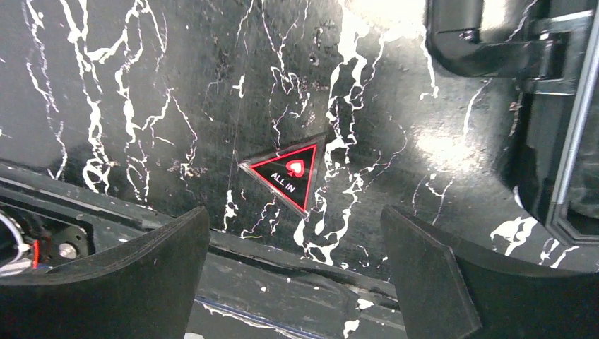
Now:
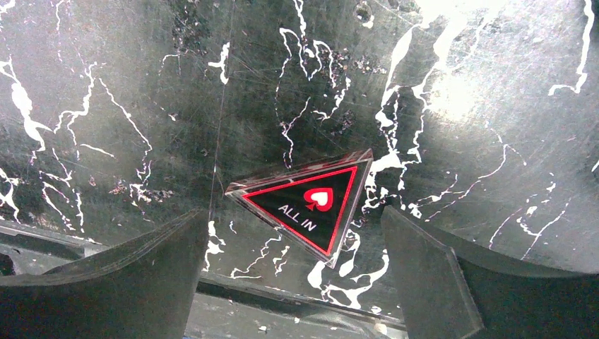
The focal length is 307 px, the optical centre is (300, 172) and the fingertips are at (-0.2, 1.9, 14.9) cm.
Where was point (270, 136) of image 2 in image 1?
[266, 129]
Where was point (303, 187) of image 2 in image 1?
[285, 159]
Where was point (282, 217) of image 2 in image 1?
[274, 182]
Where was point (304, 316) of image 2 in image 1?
[294, 276]
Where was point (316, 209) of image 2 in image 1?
[294, 175]
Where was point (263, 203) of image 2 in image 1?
[262, 172]
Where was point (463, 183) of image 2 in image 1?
[385, 158]
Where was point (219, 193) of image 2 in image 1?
[235, 169]
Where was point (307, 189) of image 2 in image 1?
[288, 160]
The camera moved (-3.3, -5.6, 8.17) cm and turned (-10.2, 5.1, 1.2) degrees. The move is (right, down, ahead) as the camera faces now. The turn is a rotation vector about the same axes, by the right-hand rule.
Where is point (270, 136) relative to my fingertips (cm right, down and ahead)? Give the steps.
Match in image 1: (266, 129)
Lens distortion: small
Without the rotation = (266, 129) rotated by (10.2, -5.1, -1.2) degrees = (234, 71)
Shift in y = 71 - 136 = -65 px
Pixels from centre = 71 - 172 = -101 px
Depth = (focal length · move down - pixels from centre · move ahead) / shift = (307 · (-5.6) - (-101) · 8.17) / (-65) = (-1719.2 - (-825.17)) / (-65) = -894.03 / (-65) = 13.8 cm
Right of the camera = (x - centre x) · depth / focal length = (270 - 300) · 13.8 / 307 = -1.3 cm
Down from the camera = (y - centre y) · depth / focal length = (136 - 172) · 13.8 / 307 = -1.6 cm
Offset = (right, down, depth) - fingertips = (-1.3, -1.6, 13.8) - (-0.2, 1.9, 14.9) = (-1.1, -3.5, -1.1) cm
Is that point where the fingertips would close? no
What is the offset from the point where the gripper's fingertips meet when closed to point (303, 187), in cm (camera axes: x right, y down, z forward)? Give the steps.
Match in image 1: (285, 159)
Lens distortion: small
Without the rotation = (285, 159) rotated by (10.2, -5.1, -1.2) degrees = (256, 103)
Shift in y = 103 - 187 = -84 px
Pixels from centre = 103 - 172 = -69 px
Depth = (focal length · move down - pixels from centre · move ahead) / shift = (307 · (-5.6) - (-69) · 8.17) / (-84) = (-1719.2 - (-563.73)) / (-84) = -1155.47 / (-84) = 13.8 cm
Right of the camera = (x - centre x) · depth / focal length = (303 - 300) · 13.8 / 307 = 0.1 cm
Down from the camera = (y - centre y) · depth / focal length = (187 - 172) · 13.8 / 307 = 0.7 cm
Offset = (right, down, depth) - fingertips = (0.1, 0.7, 13.8) - (-0.2, 1.9, 14.9) = (0.3, -1.2, -1.1) cm
Is that point where the fingertips would close? maybe
